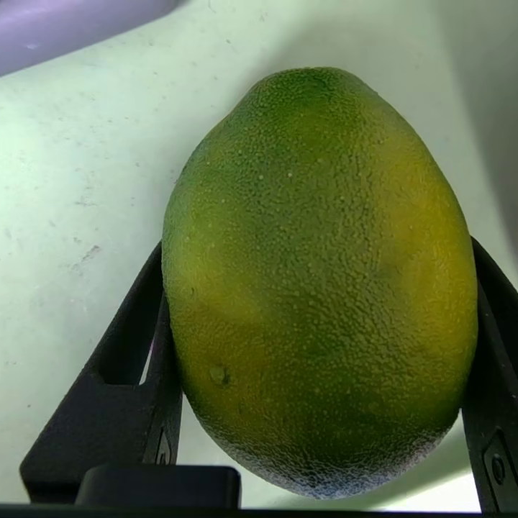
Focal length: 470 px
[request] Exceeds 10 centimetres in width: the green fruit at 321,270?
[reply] No.
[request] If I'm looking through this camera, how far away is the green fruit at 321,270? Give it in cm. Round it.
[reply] 8 centimetres.
